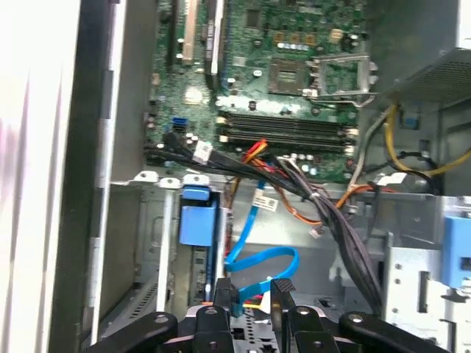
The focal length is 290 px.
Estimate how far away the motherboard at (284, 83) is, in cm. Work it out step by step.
Real size ~ 24.7 cm
Edges: (153, 70), (370, 93)
Size in pixels = sqrt((370 - 153)**2 + (93 - 70)**2) = 218 px
Distance from the camera = focal length * real size / size in pixels = 290 * 24.7 / 218 = 32.9 cm
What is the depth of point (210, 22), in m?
0.28
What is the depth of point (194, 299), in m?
0.20
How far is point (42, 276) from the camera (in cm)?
35.2
